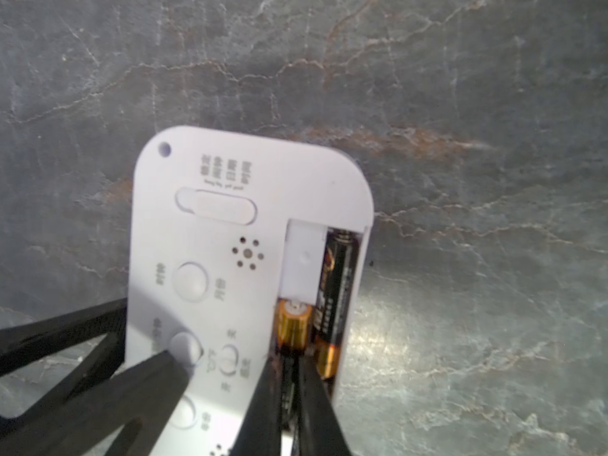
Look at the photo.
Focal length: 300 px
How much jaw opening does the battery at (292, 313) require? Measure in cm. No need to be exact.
1
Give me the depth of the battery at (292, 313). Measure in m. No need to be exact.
0.09
